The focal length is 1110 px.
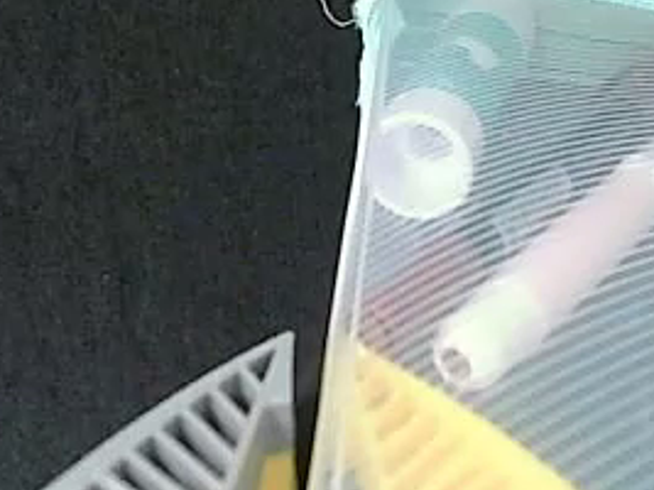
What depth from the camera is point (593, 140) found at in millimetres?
232

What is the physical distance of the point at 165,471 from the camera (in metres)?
0.11

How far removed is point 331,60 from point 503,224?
0.06m

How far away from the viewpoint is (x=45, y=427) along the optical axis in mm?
266

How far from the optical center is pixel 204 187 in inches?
9.86

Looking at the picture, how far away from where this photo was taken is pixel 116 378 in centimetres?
26.2

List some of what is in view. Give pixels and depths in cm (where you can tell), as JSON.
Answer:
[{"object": "pale pen", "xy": [591, 260], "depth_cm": 21.6}, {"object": "white cap", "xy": [422, 155]}]

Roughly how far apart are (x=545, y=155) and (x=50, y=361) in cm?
12.2

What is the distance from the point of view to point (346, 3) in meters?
0.24

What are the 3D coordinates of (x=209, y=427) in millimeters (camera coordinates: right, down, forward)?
(-13, 20, 121)

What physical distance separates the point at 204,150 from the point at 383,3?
52 millimetres

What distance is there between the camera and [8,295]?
0.847 feet

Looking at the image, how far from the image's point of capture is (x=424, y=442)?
0.12m

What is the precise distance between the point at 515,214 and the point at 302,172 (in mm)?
52

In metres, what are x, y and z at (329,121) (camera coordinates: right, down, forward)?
(0.001, -0.028, 0.247)
